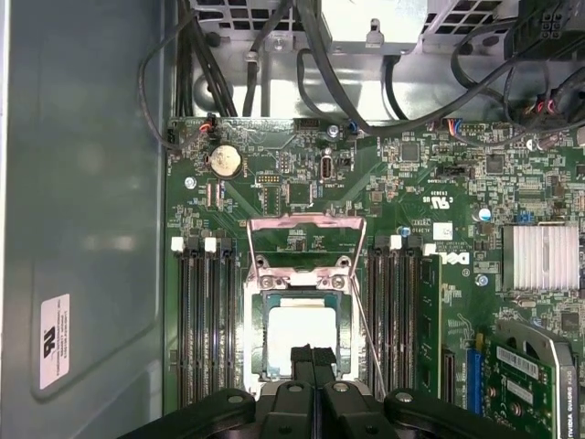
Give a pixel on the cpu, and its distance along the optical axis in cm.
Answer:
(300, 336), 23.4 cm

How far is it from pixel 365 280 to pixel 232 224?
0.318 ft

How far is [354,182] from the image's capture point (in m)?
0.246

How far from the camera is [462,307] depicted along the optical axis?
0.804ft

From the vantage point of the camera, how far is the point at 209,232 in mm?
243

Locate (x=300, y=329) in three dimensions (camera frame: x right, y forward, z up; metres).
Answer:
(0.005, 0.235, -0.069)

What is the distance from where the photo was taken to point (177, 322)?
0.781 feet

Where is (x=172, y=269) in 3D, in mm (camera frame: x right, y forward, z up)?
(-80, 241, -30)

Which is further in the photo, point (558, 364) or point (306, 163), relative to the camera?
point (306, 163)

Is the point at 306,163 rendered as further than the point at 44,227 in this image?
Yes

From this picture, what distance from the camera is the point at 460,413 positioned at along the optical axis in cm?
9.5

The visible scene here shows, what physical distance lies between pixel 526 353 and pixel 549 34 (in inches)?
6.28

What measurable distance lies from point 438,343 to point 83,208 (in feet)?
0.654

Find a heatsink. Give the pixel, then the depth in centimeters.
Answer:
(540, 257), 23.7 centimeters

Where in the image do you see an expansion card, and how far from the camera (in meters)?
(531,379), 0.186 meters

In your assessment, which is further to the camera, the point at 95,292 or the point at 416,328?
the point at 416,328

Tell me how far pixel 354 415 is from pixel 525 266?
19.9 centimetres

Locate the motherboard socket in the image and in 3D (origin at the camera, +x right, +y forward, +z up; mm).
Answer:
(259, 339), at (-22, 241, -77)

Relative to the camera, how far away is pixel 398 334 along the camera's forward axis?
24.2cm

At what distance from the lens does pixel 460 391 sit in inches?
9.59

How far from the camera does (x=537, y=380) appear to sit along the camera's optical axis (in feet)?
0.595
